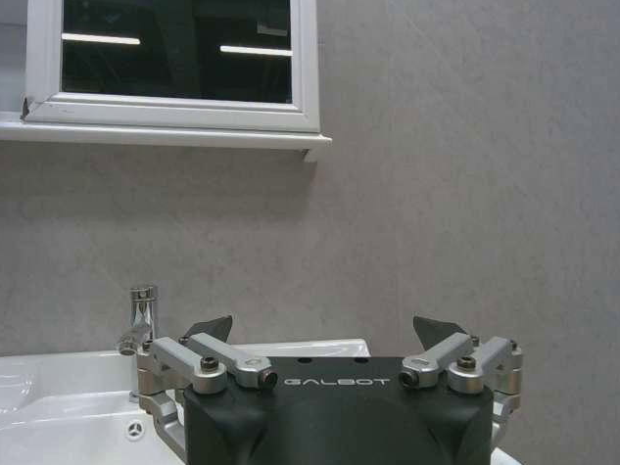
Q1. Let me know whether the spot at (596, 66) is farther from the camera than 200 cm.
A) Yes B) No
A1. B

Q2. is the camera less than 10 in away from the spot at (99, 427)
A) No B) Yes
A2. A

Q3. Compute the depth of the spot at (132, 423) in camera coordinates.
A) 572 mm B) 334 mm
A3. A

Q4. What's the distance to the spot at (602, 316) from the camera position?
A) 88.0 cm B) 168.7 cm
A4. A

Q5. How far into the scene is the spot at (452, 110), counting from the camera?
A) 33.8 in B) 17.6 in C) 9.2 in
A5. A

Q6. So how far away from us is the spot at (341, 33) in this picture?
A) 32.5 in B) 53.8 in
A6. A

